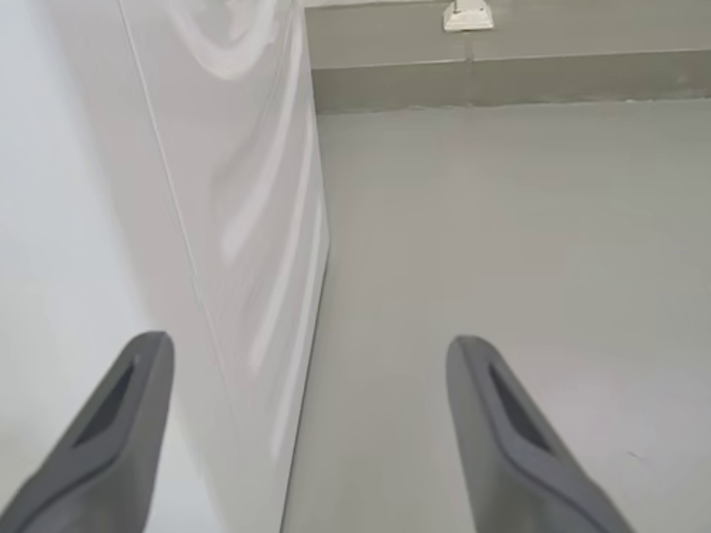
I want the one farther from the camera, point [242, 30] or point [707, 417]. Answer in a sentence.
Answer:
For point [242, 30] versus point [707, 417], the deeper object is point [707, 417].
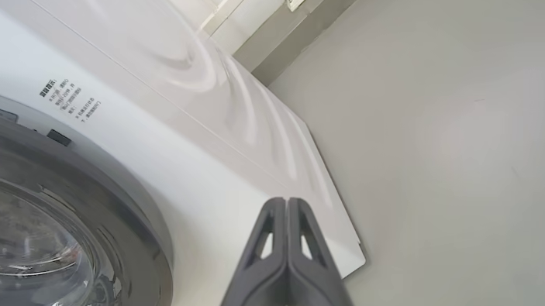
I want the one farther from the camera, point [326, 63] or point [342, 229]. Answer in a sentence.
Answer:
For point [326, 63] versus point [342, 229], the deeper object is point [326, 63].
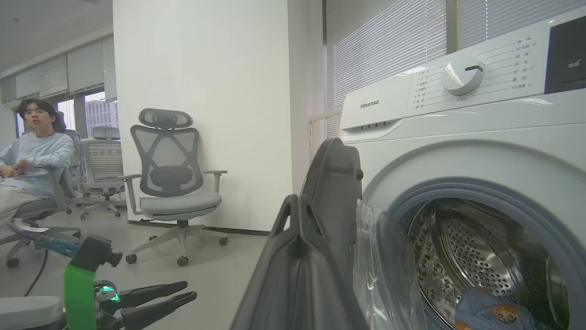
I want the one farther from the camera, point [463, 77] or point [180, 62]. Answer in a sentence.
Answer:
For point [463, 77] versus point [180, 62], the deeper object is point [180, 62].
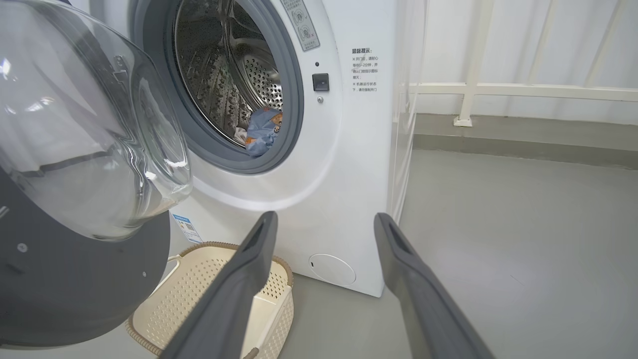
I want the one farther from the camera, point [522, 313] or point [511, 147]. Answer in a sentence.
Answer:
For point [522, 313] versus point [511, 147], the deeper object is point [511, 147].
